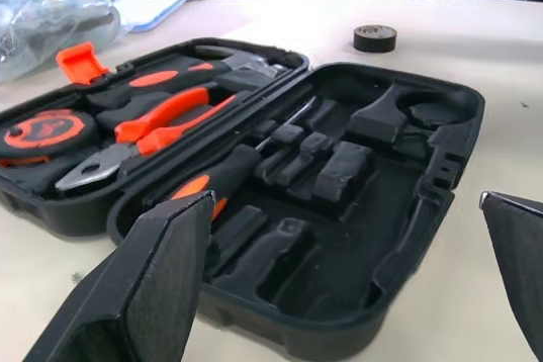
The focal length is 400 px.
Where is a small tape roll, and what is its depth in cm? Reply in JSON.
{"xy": [370, 37], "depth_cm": 44.1}
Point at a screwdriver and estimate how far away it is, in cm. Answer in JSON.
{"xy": [223, 178], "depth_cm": 21.8}
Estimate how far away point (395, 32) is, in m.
0.456
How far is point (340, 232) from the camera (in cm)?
21.2
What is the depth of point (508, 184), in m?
0.250
